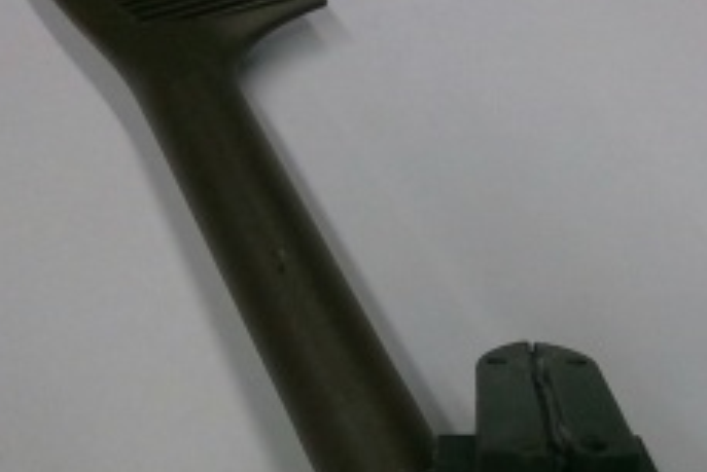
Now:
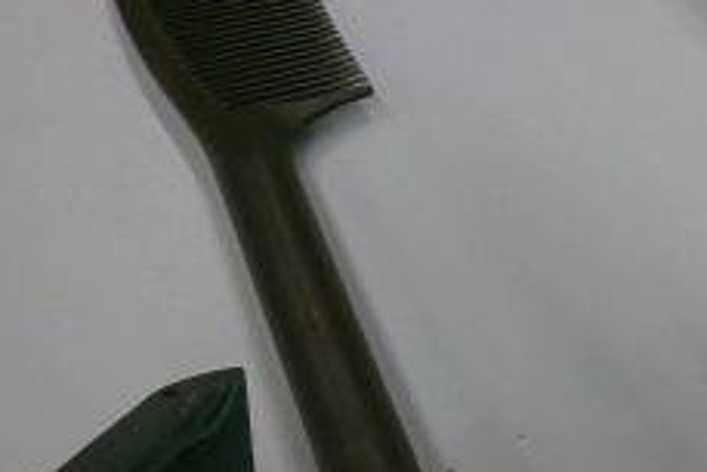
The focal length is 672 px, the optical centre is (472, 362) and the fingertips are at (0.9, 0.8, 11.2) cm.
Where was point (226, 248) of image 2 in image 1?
[160, 187]
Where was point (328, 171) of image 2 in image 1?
[281, 100]
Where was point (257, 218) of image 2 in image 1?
[190, 146]
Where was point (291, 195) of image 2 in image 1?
[238, 120]
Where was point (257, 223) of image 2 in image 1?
[190, 152]
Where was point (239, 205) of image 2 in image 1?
[167, 132]
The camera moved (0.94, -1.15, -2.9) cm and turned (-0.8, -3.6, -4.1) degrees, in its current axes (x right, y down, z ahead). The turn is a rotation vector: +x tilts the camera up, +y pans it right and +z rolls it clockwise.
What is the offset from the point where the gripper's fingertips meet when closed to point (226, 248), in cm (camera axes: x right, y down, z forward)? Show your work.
Match in image 1: (160, 187)
Lens distortion: small
Corrected for the turn = (160, 187) rotated by (0.8, 3.6, 4.1) degrees = (222, 162)
Shift in y = 162 - 248 = -86 px
Pixels from centre = 162 - 362 = -200 px
Depth = (focal length * move down - pixels from centre * move ahead) / shift = (672 * (-1.15) - (-200) * (-2.9)) / (-86) = (-772.8 - 580) / (-86) = -1352.8 / (-86) = 15.7 cm
Right of the camera = (x - centre x) * depth / focal length = (226 - 472) * 15.7 / 672 = -5.7 cm
Down from the camera = (y - centre y) * depth / focal length = (248 - 362) * 15.7 / 672 = -2.7 cm
From the fingertips = (right, down, depth) - fingertips = (-5.7, -2.7, 15.7) - (0.9, 0.8, 11.2) = (-6.6, -3.5, 4.5) cm
Between the fingers? no
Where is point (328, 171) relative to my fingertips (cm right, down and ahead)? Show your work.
Match in image 1: (281, 100)
Lens distortion: small
Corrected for the turn = (281, 100) rotated by (0.8, 3.6, 4.1) degrees = (344, 82)
Shift in y = 82 - 171 = -89 px
Pixels from centre = 82 - 362 = -280 px
Depth = (focal length * move down - pixels from centre * move ahead) / shift = (672 * (-1.15) - (-280) * (-2.9)) / (-89) = (-772.8 - 812) / (-89) = -1584.8 / (-89) = 17.8 cm
Right of the camera = (x - centre x) * depth / focal length = (328 - 472) * 17.8 / 672 = -3.8 cm
Down from the camera = (y - centre y) * depth / focal length = (171 - 362) * 17.8 / 672 = -5.1 cm
From the fingertips = (right, down, depth) - fingertips = (-3.8, -5.1, 17.8) - (0.9, 0.8, 11.2) = (-4.7, -5.9, 6.6) cm
Between the fingers? no
